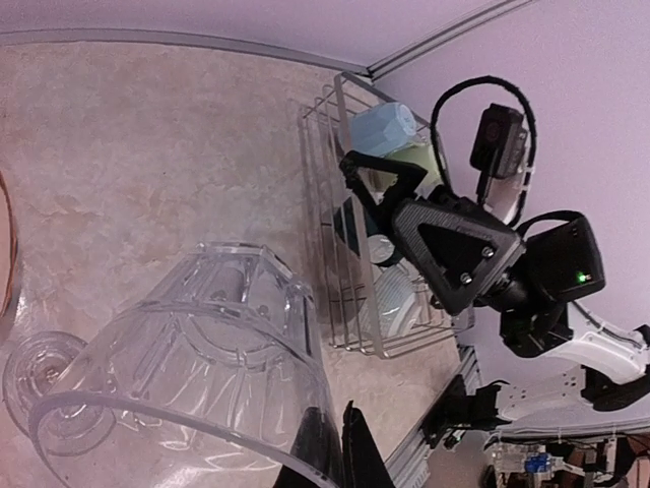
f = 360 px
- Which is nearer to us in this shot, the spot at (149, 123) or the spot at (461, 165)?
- The spot at (149, 123) is nearer the lens.
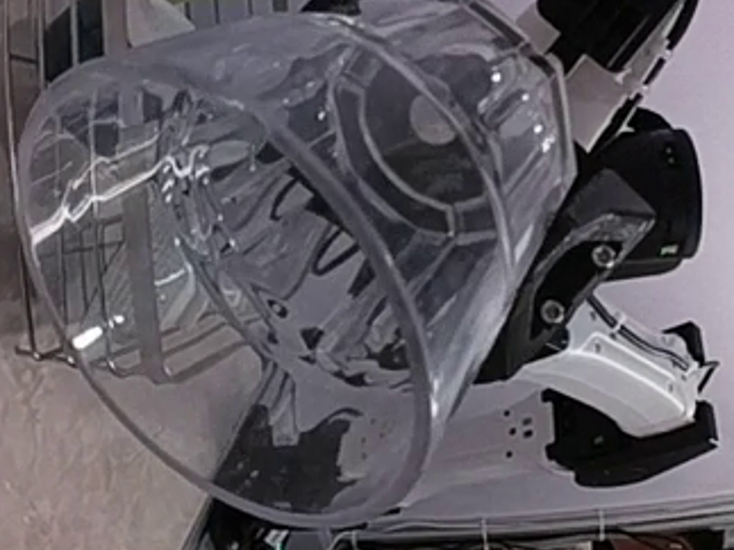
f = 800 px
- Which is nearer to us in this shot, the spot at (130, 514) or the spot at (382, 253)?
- The spot at (382, 253) is nearer the lens.
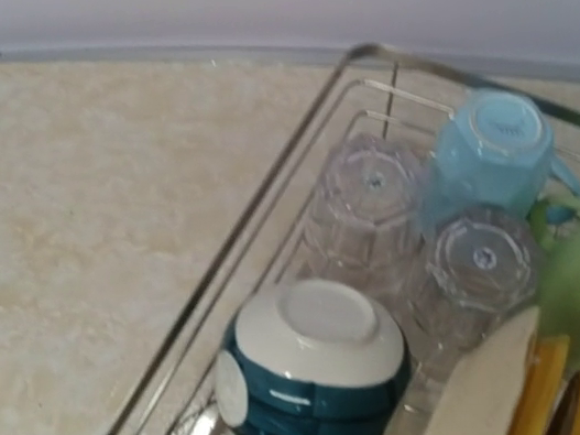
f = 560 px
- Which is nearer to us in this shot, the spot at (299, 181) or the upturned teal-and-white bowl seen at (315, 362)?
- The upturned teal-and-white bowl seen at (315, 362) is nearer the lens.
